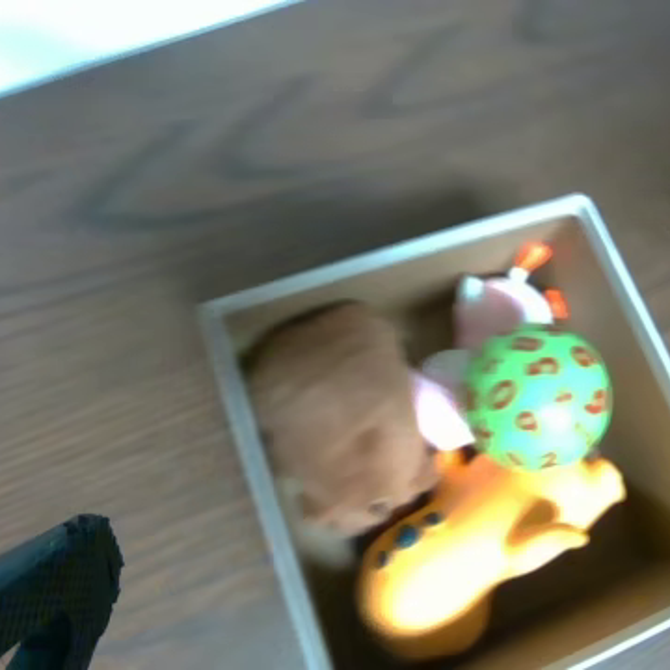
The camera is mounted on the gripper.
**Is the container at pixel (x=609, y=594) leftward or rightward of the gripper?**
Right.

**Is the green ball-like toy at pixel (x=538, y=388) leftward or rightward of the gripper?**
Right.

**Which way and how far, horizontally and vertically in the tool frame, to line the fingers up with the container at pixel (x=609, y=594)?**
Right by 4.3 inches, down by 7.1 inches.

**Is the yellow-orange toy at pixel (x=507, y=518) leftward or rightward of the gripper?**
Right.

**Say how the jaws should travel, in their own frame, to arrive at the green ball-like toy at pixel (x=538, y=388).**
Right by 2.5 inches, down by 2.5 inches, forward by 6.1 inches.

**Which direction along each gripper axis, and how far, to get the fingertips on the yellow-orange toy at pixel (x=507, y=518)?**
Right by 2.0 inches, down by 5.0 inches, forward by 5.6 inches.

